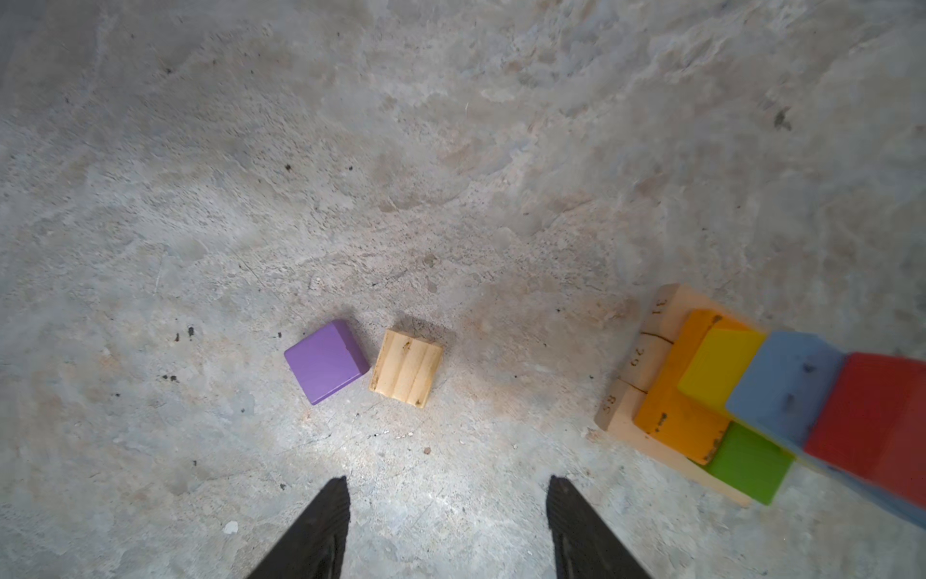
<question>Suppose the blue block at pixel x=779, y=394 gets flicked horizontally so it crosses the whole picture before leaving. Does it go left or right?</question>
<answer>left</answer>
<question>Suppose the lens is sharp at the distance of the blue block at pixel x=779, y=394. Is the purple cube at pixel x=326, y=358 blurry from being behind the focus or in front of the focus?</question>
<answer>behind the focus</answer>
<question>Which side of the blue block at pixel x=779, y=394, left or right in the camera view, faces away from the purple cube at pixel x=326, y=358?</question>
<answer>right</answer>
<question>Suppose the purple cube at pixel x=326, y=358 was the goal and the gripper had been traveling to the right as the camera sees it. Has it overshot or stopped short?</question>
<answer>overshot</answer>
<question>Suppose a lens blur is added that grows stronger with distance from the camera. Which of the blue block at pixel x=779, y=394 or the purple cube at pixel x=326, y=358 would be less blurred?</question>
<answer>the blue block</answer>
